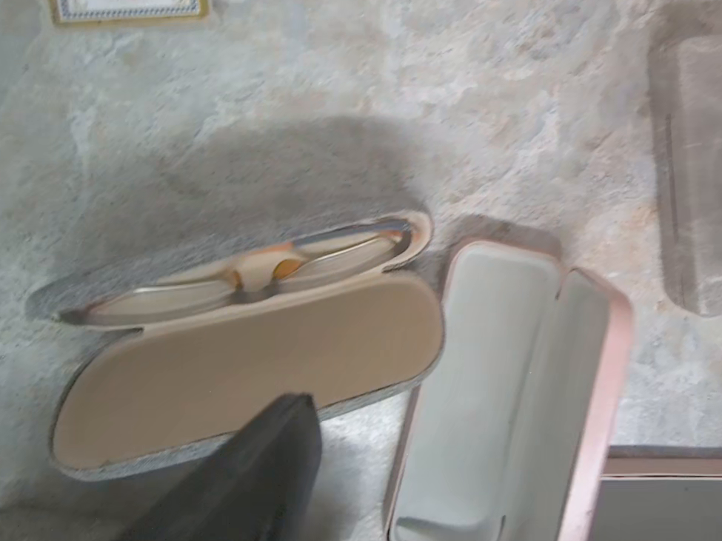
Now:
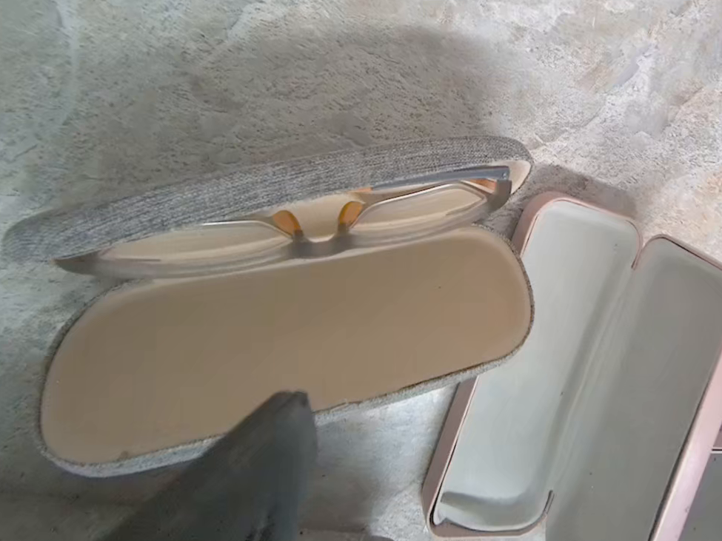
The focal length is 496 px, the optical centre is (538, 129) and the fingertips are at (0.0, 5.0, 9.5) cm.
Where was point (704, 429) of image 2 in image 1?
[594, 438]
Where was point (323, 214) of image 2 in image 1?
[261, 271]
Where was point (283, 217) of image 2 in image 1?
[232, 275]
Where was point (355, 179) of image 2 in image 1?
[268, 238]
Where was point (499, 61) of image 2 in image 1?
[415, 133]
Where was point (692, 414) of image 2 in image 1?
[582, 424]
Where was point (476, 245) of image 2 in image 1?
[402, 287]
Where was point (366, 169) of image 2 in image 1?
[278, 230]
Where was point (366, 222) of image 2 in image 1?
[301, 275]
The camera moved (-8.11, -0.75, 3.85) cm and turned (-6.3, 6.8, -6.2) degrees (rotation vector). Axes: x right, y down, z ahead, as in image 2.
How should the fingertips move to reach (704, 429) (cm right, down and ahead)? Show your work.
In image 1: (594, 438)
Lens distortion: small
With the camera's turn undone = (594, 438) rotated by (6.3, -6.8, 6.2) degrees = (505, 367)
Disparity in x = 505 − 704 = -199 px
Pixels from centre = 505 − 538 = -33 px
Depth = (focal length × move right − pixels from centre × move ahead) ÷ disparity = (496 × (-8.11) − (-33) × 3.85) ÷ (-199) = (-4022.56 − (-127.05)) ÷ (-199) = -3895.51 ÷ (-199) = 19.6 cm
Right of the camera ≈ 6.6 cm
Down from the camera ≈ 11.1 cm
Offset = (right, down, depth) − fingertips = (6.6, 11.1, 19.6) − (0.0, 5.0, 9.5) = (6.6, 6.1, 10.1) cm
Between the fingers? no
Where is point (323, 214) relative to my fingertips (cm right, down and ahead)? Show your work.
In image 1: (261, 271)
Lens distortion: small
With the camera's turn undone = (261, 271) rotated by (6.3, -6.8, 6.2) degrees = (174, 187)
Disparity in x = 174 − 323 = -149 px
Pixels from centre = 174 − 538 = -364 px
Depth = (focal length × move right − pixels from centre × move ahead) ÷ disparity = (496 × (-8.11) − (-364) × 3.85) ÷ (-149) = (-4022.56 − (-1401.4)) ÷ (-149) = -2621.16 ÷ (-149) = 17.6 cm
Right of the camera ≈ -7.6 cm
Down from the camera ≈ 2.8 cm
Offset = (right, down, depth) − fingertips = (-7.6, 2.8, 17.6) − (0.0, 5.0, 9.5) = (-7.6, -2.2, 8.1) cm
Between the fingers? no
